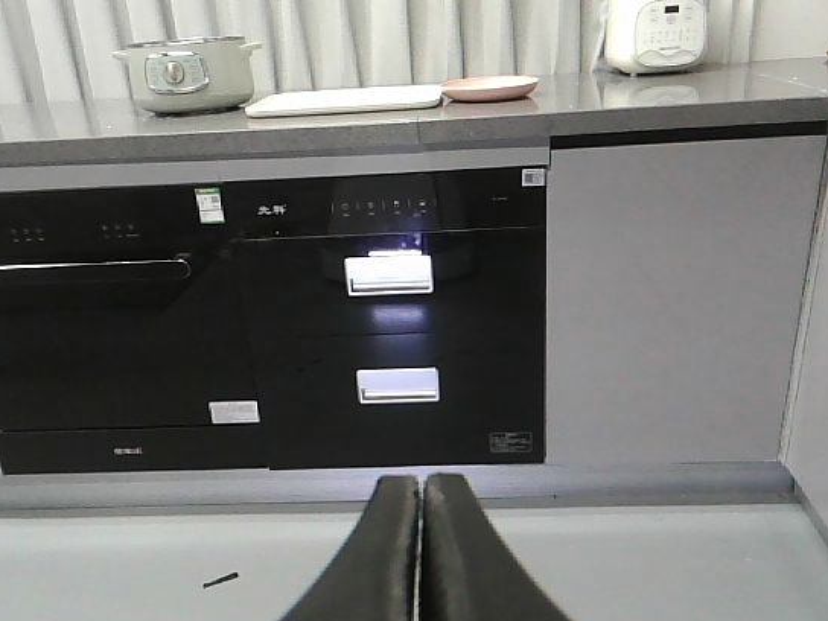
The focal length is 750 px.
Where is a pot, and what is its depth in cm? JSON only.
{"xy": [177, 75], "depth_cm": 145.4}
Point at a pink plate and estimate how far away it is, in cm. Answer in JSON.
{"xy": [478, 87], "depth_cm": 152.0}
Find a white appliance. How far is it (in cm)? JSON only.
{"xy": [658, 37], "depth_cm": 158.8}
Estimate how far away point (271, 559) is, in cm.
153.2
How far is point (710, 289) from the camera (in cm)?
138.8
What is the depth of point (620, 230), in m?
1.35
